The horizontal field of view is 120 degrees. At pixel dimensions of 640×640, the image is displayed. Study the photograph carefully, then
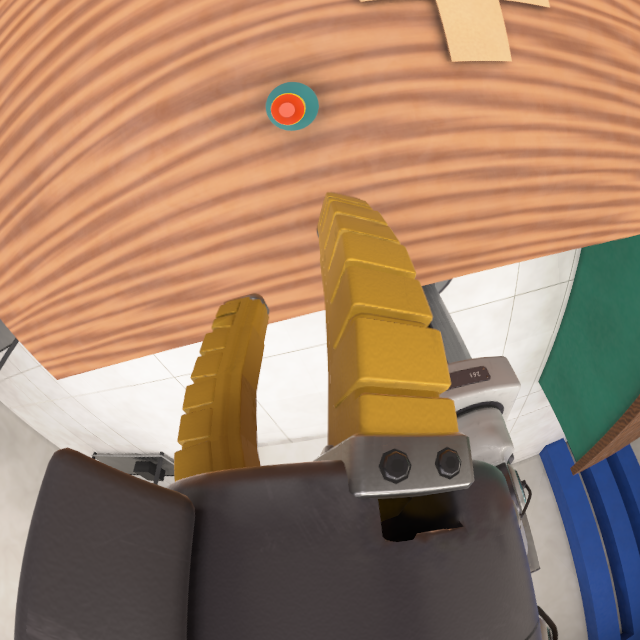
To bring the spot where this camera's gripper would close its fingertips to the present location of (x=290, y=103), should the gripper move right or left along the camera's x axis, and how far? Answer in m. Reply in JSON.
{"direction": "left", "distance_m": 0.021}

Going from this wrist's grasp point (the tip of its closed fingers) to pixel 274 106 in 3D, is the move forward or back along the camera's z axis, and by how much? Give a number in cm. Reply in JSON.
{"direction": "forward", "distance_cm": 5.4}

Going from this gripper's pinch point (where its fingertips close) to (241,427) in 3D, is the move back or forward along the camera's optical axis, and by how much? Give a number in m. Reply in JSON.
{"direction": "back", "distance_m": 0.049}

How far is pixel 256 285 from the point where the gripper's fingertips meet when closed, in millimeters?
399

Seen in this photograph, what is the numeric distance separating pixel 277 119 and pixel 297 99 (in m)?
0.023

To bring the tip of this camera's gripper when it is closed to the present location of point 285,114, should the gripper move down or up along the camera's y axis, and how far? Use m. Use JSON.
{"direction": "up", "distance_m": 0.141}

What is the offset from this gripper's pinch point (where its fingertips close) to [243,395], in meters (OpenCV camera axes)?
(-0.026, 0.039, -0.039)

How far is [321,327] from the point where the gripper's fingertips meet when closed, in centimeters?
152.2

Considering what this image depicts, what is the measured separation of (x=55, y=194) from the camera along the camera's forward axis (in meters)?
0.360

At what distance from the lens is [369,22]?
0.828 feet

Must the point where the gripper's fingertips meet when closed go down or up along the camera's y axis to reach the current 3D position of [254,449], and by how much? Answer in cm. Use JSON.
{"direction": "down", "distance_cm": 5.5}

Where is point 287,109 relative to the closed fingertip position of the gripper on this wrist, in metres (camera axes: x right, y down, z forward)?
(-0.023, -0.144, 0.050)

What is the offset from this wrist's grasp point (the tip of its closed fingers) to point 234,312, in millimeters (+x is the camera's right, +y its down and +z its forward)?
(-38, 9, -6)

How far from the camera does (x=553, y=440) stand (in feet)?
11.373

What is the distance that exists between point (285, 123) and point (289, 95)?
0.078 ft

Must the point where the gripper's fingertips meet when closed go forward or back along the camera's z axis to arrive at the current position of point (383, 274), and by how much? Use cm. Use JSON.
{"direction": "back", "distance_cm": 7.9}

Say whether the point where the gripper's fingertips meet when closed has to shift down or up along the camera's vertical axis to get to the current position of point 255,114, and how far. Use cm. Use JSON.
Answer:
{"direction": "up", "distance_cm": 25.9}

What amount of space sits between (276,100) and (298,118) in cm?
2.3

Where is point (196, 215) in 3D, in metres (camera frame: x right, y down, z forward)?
(-0.190, -0.161, 0.427)

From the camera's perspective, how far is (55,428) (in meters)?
2.626
